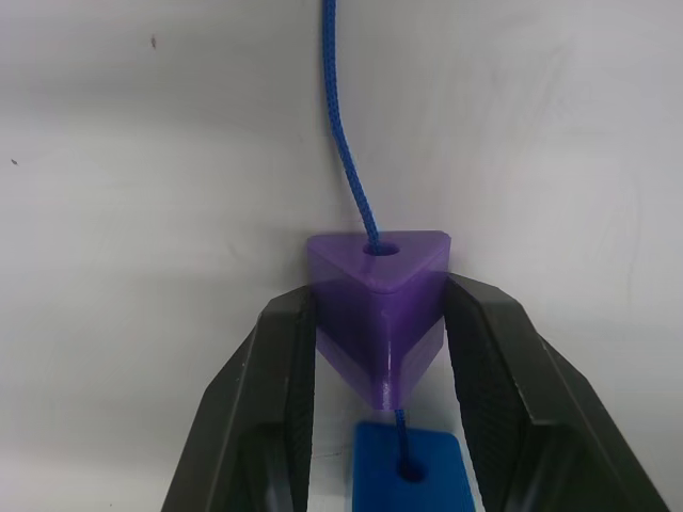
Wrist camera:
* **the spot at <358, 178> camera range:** 90 mm
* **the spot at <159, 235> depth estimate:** 100 mm
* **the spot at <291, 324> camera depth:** 75 mm
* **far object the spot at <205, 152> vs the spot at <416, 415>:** The spot at <416, 415>
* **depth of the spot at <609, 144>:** 86 mm
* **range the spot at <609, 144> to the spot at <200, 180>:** 88 mm
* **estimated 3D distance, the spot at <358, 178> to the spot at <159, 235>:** 49 mm
